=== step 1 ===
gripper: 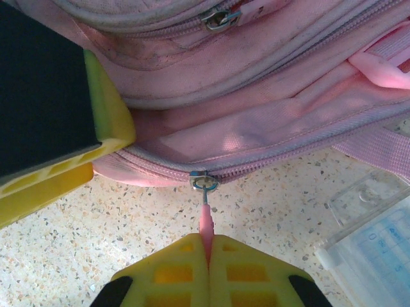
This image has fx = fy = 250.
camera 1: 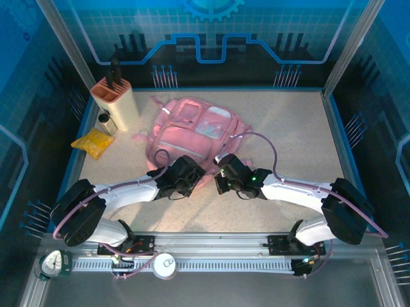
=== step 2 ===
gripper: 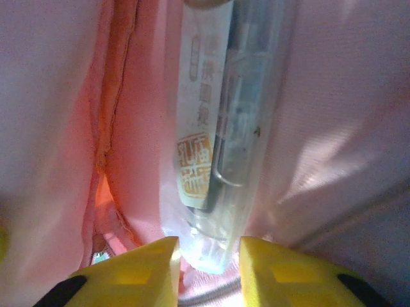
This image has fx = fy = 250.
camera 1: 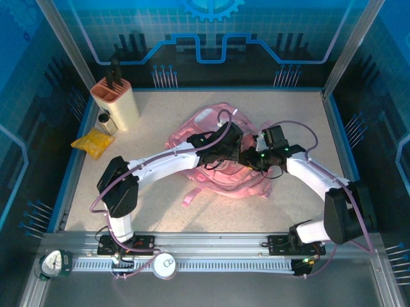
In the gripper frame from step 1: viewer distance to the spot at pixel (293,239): 15 cm.
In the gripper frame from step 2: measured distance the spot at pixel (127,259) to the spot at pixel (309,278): 5 cm.
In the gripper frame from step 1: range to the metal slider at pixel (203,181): 11 cm.
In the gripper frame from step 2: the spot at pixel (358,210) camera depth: 6 cm.
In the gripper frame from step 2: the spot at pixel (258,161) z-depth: 9 cm.
